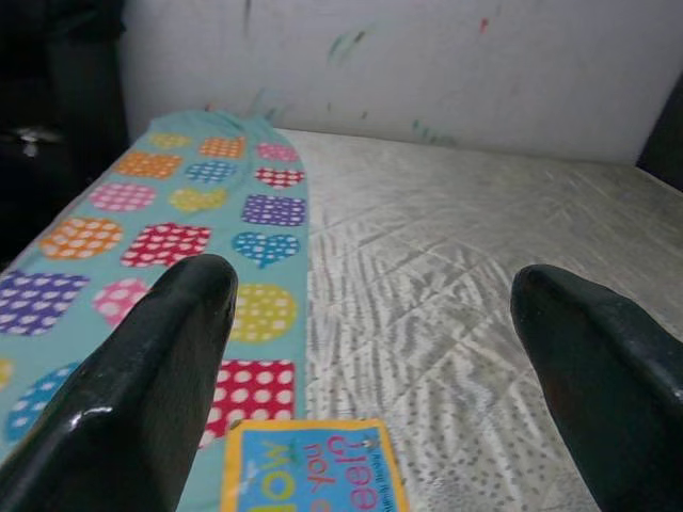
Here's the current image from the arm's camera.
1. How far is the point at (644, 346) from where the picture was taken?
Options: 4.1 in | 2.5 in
2.5 in
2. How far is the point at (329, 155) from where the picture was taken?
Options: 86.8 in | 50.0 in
50.0 in
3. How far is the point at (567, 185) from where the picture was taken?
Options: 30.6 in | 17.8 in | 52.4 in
52.4 in
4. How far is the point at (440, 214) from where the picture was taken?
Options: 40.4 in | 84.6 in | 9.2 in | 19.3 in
40.4 in
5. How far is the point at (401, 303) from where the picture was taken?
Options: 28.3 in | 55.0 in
28.3 in
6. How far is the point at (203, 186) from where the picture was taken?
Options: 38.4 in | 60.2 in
38.4 in
